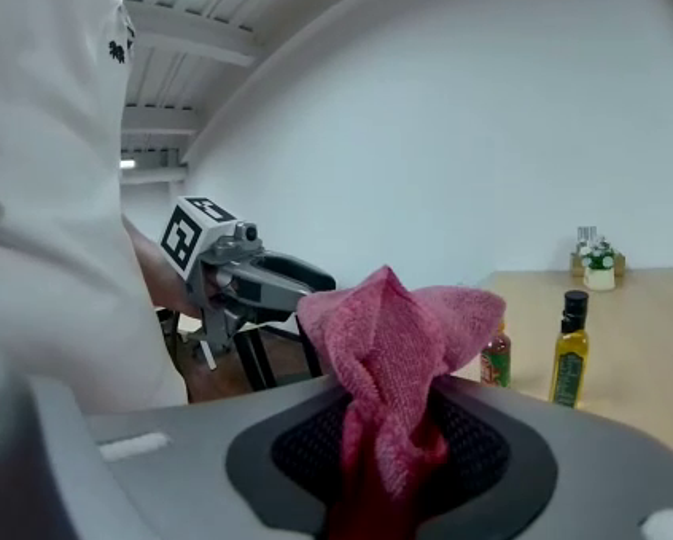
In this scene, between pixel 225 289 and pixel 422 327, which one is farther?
pixel 225 289

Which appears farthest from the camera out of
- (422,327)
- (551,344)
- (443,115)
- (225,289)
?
(443,115)

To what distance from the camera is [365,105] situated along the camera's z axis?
1.256 meters

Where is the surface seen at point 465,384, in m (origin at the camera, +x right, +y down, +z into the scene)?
(0.048, 0.047, 0.081)

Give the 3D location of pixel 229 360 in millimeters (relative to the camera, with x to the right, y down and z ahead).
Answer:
(-1140, 943, 2472)

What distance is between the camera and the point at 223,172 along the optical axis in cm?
270.0

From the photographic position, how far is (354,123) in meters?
1.342

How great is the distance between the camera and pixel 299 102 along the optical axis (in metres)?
1.615

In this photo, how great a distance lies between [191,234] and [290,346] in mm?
2543

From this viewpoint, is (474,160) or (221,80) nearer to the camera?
(474,160)

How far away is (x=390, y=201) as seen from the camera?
130.8 cm

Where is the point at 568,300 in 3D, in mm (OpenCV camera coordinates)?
(300, 46, 223)

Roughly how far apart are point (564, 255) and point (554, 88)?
76.8 centimetres

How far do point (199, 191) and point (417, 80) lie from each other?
3423 mm

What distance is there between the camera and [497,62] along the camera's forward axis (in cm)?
71.5

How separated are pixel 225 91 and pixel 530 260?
3216 millimetres

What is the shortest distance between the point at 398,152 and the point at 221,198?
2.414 metres

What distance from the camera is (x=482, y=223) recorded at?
3.253ft

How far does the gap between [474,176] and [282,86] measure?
1.731 meters

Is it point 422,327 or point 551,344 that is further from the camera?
point 551,344

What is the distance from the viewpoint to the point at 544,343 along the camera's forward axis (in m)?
0.416

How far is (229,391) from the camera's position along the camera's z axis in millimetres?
1973

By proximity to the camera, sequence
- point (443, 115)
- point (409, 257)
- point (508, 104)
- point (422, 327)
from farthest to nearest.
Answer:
1. point (409, 257)
2. point (443, 115)
3. point (508, 104)
4. point (422, 327)
